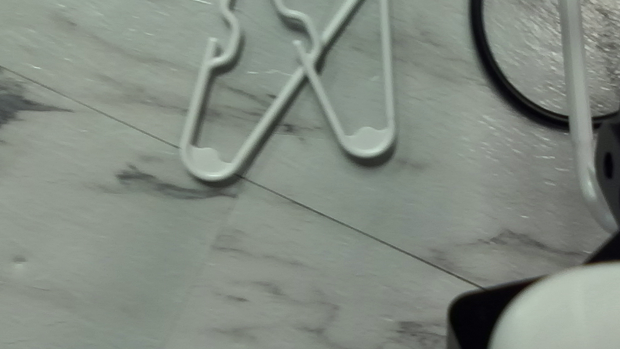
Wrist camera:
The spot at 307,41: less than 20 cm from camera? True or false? False.
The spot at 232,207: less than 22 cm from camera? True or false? False.
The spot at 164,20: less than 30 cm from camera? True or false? False.
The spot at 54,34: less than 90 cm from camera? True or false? True.
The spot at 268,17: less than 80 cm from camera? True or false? True.
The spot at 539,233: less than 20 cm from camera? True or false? False.
